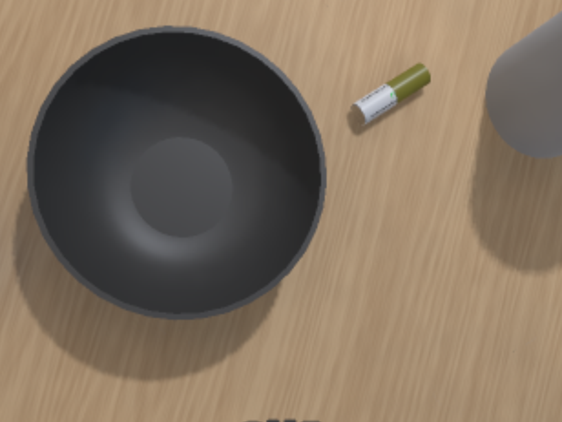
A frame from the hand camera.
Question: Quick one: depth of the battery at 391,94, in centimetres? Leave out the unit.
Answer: 35.9

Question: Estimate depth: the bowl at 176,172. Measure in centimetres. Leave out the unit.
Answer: 34.1

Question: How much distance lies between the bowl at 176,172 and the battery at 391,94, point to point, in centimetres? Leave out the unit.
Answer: 13.5

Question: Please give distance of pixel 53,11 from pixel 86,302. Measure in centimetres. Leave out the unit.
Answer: 16.4

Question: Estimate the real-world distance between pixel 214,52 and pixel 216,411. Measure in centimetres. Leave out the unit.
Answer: 19.8

